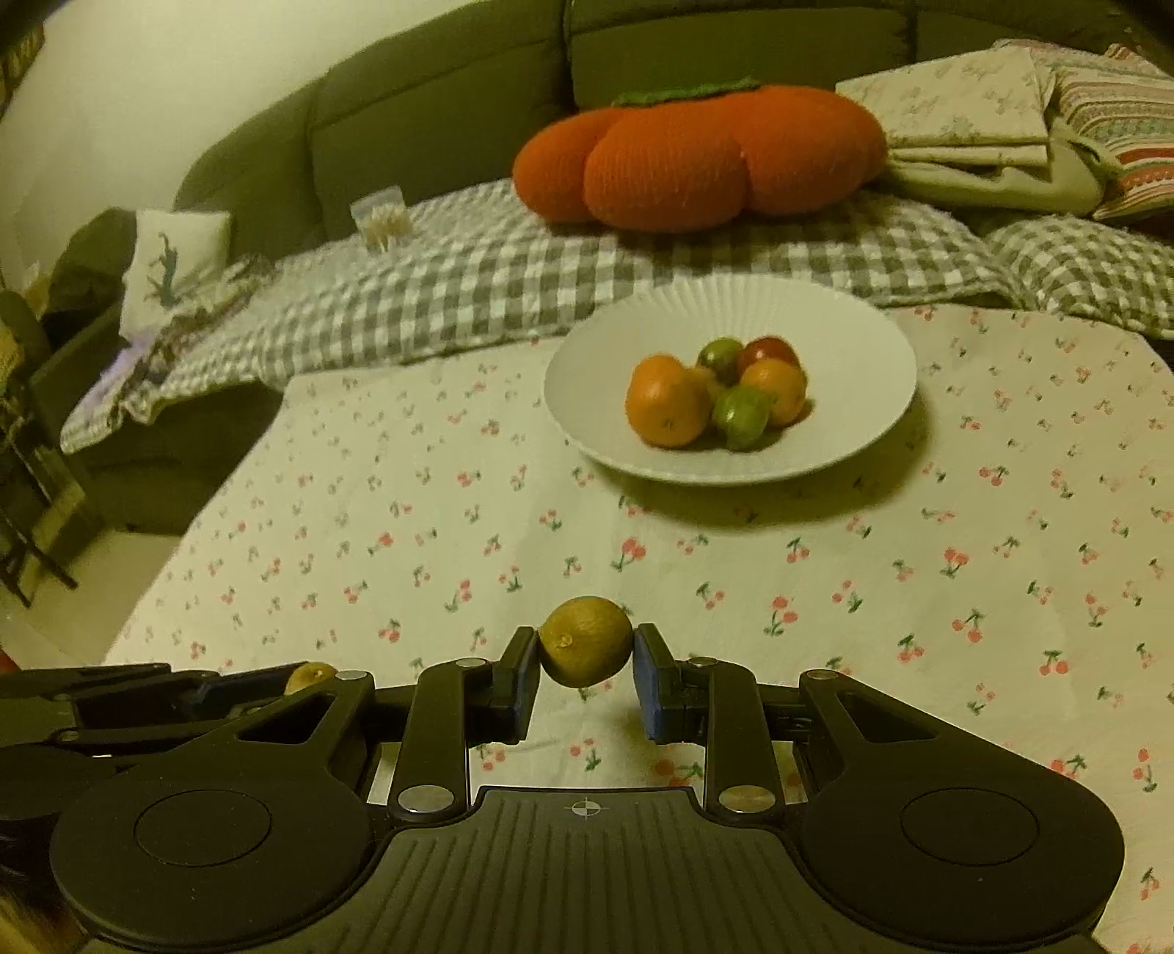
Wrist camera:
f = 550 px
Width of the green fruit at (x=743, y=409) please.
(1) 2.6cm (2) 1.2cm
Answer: 1
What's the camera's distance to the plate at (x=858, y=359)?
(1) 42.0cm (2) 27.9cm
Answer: 2
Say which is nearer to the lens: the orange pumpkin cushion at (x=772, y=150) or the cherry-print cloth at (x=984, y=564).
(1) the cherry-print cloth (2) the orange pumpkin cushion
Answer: 1
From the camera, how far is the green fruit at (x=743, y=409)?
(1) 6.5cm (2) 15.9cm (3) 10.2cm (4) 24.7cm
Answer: 4
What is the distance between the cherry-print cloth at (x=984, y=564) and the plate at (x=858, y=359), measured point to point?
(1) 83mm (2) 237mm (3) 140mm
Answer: 3
